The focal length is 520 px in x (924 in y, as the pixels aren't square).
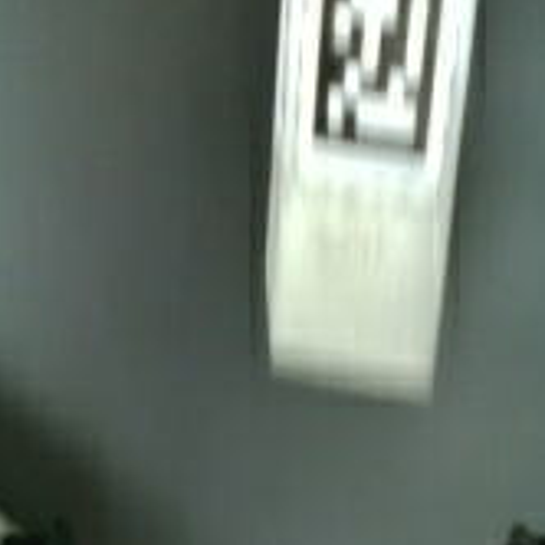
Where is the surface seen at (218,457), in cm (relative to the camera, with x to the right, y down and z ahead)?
(-1.4, 2.6, 12.8)

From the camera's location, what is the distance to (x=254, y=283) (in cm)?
12.4

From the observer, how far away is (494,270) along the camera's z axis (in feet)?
0.42

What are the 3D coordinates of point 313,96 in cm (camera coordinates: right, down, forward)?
(0.7, -1.7, 9.2)

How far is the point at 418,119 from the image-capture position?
93 mm

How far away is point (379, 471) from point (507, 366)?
34mm

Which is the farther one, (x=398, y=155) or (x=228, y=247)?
(x=228, y=247)

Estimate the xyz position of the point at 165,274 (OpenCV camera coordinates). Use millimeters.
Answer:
(-25, 0, 122)

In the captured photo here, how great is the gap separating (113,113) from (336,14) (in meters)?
0.06

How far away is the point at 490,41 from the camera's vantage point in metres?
0.12

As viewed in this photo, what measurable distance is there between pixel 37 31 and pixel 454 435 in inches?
4.44

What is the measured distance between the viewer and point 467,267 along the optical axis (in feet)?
0.41

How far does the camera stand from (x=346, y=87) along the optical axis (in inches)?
3.61

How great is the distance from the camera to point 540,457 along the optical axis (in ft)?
0.44

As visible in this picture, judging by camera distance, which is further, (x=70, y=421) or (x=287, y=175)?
(x=70, y=421)

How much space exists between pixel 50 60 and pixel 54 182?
1.5cm

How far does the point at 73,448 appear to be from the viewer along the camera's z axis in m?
0.13

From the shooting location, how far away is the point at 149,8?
0.12 metres

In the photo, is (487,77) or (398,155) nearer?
(398,155)
